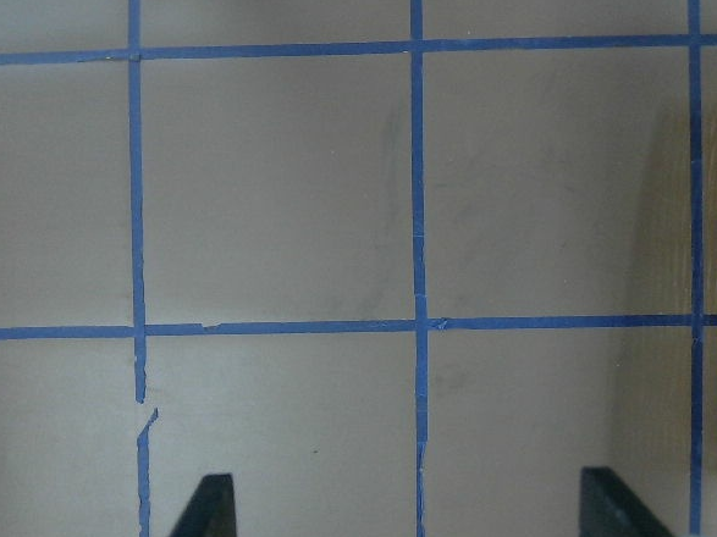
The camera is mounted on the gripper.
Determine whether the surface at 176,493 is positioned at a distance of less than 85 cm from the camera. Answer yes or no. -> Yes
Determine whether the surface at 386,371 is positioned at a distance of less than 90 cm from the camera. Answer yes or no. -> Yes
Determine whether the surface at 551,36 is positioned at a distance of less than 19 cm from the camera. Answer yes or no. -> No
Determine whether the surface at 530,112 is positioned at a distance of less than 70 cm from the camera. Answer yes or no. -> Yes
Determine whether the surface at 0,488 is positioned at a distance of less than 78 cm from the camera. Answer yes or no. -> Yes
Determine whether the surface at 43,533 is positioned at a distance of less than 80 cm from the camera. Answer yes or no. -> Yes
